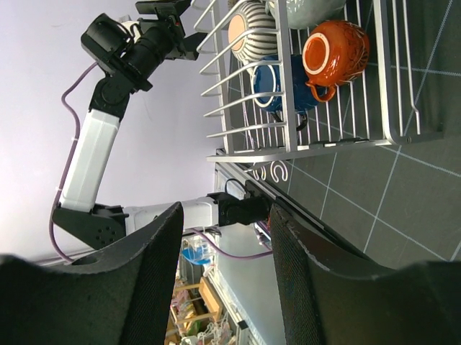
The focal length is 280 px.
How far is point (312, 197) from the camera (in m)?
0.562
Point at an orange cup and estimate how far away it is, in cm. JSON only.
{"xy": [336, 47], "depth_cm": 34.3}
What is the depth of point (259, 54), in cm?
48.8
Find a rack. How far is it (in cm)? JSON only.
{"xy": [373, 111], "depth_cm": 41.2}
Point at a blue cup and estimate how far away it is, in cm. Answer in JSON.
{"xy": [266, 75], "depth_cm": 42.6}
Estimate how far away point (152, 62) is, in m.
0.515
